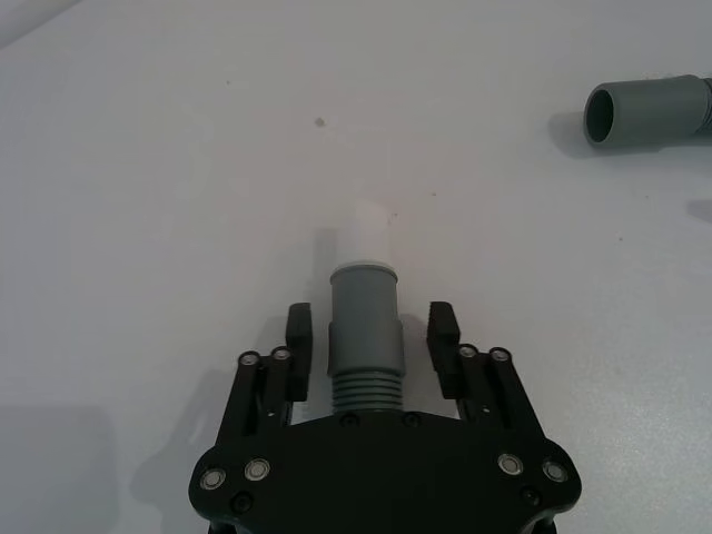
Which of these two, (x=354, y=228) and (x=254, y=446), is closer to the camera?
(x=254, y=446)

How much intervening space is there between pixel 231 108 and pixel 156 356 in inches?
5.64

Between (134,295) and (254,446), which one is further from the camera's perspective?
(134,295)

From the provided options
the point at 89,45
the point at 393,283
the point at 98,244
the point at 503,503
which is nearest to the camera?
the point at 503,503

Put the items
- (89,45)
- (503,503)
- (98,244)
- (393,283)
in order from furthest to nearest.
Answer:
(89,45) > (98,244) > (393,283) > (503,503)

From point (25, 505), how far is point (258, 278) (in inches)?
4.68

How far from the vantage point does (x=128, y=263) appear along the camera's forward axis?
20.2 centimetres

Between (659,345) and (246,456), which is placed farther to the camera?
(659,345)

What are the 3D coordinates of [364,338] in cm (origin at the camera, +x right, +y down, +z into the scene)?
(0.3, 2.4, 15.3)

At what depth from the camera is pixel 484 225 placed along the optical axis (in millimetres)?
210

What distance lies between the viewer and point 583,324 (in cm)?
18.6

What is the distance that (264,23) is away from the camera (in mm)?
280

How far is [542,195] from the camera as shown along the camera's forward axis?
217 millimetres

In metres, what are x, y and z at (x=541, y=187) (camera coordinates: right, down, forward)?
(0.094, -0.041, 0.219)

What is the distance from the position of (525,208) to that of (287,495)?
17.5cm

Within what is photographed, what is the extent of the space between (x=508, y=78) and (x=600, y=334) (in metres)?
0.158

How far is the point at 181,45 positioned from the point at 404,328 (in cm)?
22.6

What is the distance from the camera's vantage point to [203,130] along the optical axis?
0.239 meters

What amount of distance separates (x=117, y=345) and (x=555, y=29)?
0.987 ft

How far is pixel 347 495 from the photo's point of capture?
0.299ft

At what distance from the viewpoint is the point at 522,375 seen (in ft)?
0.582

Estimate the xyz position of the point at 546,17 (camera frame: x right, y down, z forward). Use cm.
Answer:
(12.1, -15.8, 27.3)

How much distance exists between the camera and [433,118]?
9.57 inches
